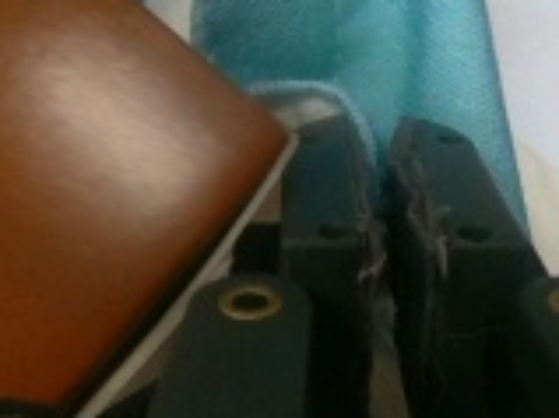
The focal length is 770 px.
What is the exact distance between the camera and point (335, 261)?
7.8cm

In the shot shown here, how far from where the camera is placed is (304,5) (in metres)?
0.10

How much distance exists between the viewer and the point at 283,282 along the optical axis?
75 mm

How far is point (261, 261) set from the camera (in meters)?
0.09

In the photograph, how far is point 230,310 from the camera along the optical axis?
7.2 cm

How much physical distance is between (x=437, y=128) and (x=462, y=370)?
0.04 metres

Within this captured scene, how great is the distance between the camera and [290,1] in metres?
0.10

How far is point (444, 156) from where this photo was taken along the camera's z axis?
9.4 centimetres

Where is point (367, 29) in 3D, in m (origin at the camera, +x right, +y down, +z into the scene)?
(0.013, -0.026, 0.110)

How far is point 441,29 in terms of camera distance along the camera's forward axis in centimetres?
10.3

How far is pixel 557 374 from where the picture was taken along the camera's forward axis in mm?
64

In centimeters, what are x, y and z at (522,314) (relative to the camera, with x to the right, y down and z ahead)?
(2.3, 1.0, 7.2)

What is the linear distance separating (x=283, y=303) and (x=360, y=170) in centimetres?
2.7

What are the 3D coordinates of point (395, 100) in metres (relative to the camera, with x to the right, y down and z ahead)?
(0.017, -0.016, 0.113)

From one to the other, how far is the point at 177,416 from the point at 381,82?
0.221 feet

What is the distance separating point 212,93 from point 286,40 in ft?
0.08
